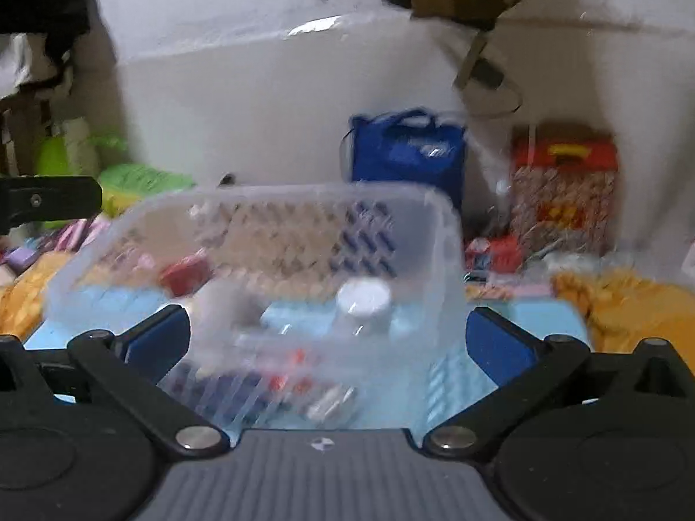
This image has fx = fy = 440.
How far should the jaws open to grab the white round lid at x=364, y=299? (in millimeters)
My estimate is 40 millimeters.
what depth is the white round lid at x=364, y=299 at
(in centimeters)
The camera is 30.4 centimeters from the white round lid at x=364, y=299.
